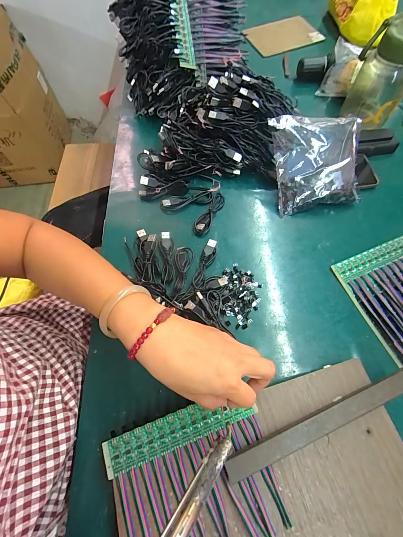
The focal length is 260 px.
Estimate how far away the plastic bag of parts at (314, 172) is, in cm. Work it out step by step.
Opposite edges: (292, 115), (292, 215)
Actual span ≈ 16.1 cm
Span in pixels = 215 − 115 = 100 px
Distance = focal length × actual span ÷ span in pixels = 260 × 16.1 ÷ 100 = 41.9 cm
